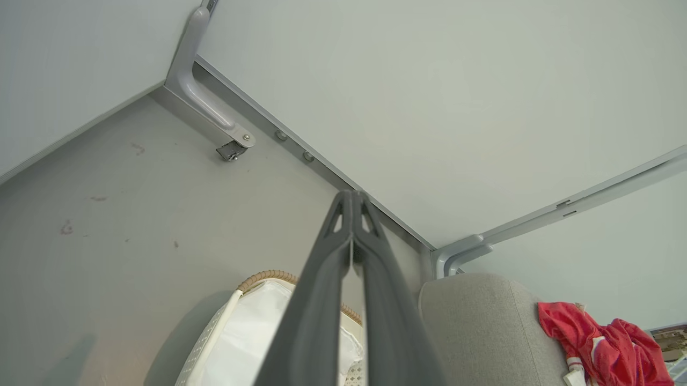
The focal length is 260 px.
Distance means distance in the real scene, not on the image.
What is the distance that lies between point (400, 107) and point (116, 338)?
65.9 cm

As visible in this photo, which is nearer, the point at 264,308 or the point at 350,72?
the point at 264,308

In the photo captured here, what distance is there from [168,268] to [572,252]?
1.130 metres

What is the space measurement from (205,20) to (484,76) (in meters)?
0.541

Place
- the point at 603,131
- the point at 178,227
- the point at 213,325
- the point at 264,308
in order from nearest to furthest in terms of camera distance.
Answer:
the point at 213,325 < the point at 264,308 < the point at 178,227 < the point at 603,131

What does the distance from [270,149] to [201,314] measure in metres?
0.441

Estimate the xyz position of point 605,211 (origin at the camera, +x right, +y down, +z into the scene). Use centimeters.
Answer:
(74.2, 7.7, 70.9)

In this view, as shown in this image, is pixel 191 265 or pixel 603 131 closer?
pixel 191 265

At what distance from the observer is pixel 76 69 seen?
284mm

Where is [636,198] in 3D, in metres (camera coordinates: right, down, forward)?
(0.789, 0.037, 0.662)

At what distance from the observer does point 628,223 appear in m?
0.718

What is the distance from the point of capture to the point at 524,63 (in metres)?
0.508

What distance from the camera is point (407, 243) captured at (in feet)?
3.181

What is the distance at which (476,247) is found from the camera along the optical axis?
0.887m

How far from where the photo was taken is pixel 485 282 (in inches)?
23.08

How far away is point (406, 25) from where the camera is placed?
499 mm

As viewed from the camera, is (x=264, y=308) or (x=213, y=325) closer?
(x=213, y=325)

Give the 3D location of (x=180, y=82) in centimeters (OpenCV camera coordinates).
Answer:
(-32.1, -20.1, 50.3)

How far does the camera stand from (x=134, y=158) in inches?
18.92

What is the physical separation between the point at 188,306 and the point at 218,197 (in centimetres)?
22.0

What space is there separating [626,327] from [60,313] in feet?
3.095

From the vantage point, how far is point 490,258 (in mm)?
927

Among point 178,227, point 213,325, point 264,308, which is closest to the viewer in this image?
point 213,325
